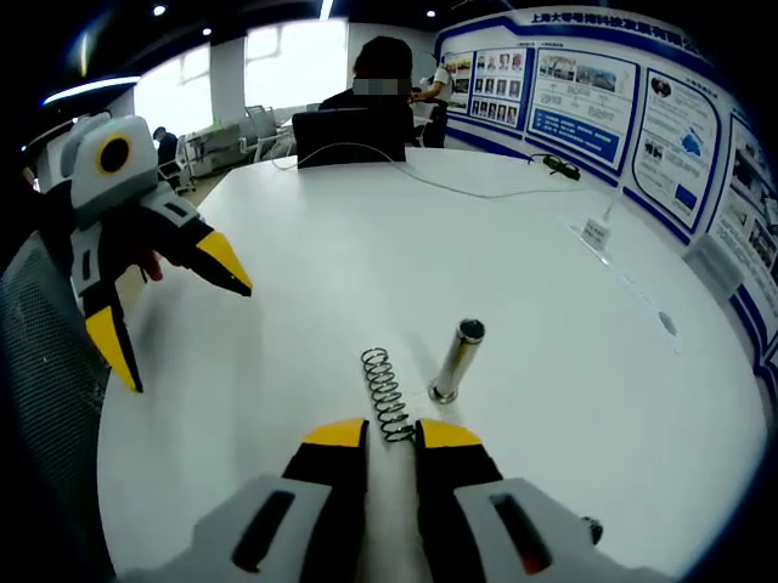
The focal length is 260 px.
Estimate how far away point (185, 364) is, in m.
0.132
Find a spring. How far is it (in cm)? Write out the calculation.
Location: (384, 385)
Edge pixels: (371, 401), (400, 391)
Apparent size = sqrt((400 - 371)^2 + (401 - 391)^2) = 31 px
Real size ≈ 1.7 cm
Distance from the camera = focal length * real size / apparent size = 260 * 1.7 / 31 = 14.3 cm
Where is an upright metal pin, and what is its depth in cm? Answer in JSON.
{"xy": [454, 360], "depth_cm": 10.7}
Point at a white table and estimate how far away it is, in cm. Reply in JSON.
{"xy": [303, 278], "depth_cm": 20.2}
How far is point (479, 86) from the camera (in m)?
2.384
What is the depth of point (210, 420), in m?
0.110
